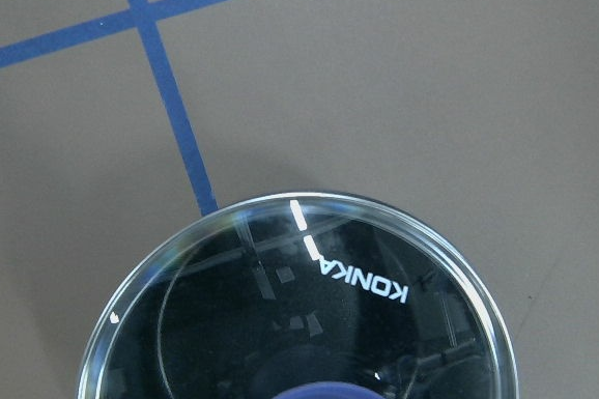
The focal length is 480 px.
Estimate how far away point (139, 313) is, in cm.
21.7
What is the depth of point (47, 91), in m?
0.255
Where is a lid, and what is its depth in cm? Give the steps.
Pixel: (283, 293)
Edge pixels: (95, 329), (504, 329)
Apparent size = 504 - 95 = 409 px
Physical size ≈ 17.8 cm
Depth = focal length · physical size / apparent size = 480 · 17.8 / 409 = 20.9 cm
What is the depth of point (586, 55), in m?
0.286
